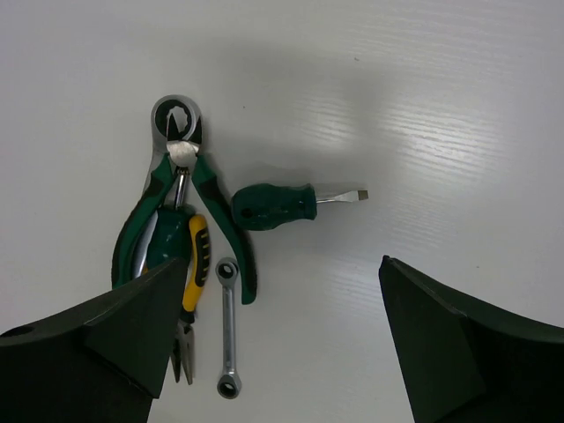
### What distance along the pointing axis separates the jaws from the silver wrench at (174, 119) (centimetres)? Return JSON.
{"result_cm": 13.3}

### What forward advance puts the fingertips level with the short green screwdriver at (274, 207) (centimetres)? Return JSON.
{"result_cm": 7.7}

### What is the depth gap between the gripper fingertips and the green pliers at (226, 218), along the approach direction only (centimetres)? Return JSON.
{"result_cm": 8.4}

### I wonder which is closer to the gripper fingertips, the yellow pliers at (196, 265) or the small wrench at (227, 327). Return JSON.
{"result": "yellow pliers"}

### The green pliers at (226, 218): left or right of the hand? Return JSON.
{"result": "left"}

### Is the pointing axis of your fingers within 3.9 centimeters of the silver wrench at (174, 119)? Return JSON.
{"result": false}

